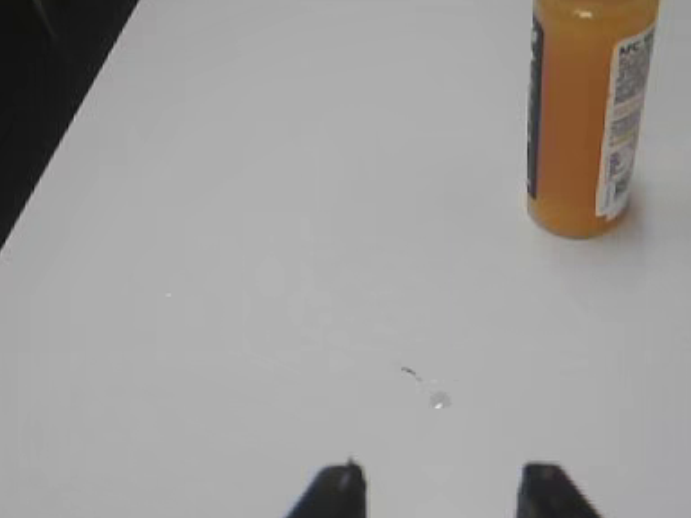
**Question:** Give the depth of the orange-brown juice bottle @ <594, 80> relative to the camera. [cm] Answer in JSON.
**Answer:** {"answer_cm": 36.2}

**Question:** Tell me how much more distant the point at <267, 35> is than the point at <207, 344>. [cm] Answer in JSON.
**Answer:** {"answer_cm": 16.1}

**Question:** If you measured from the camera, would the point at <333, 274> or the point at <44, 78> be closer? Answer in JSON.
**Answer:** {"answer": "point at <333, 274>"}

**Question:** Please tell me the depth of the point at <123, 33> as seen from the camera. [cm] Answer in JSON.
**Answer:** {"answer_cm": 61.6}

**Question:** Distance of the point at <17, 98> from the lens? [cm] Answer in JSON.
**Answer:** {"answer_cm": 75.6}

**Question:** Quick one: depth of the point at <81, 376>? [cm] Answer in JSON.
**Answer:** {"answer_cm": 43.2}

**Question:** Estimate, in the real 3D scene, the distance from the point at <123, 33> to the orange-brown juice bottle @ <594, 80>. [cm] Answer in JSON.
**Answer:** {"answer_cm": 36.5}

